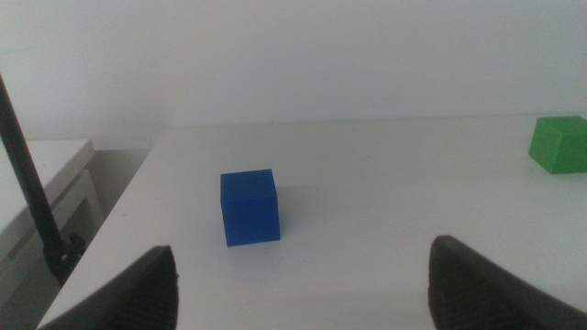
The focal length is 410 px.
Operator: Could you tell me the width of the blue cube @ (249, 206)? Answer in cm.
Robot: about 4.7 cm
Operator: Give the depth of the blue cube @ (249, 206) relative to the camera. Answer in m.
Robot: about 0.360 m
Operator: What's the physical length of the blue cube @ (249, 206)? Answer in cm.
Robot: about 6.7 cm
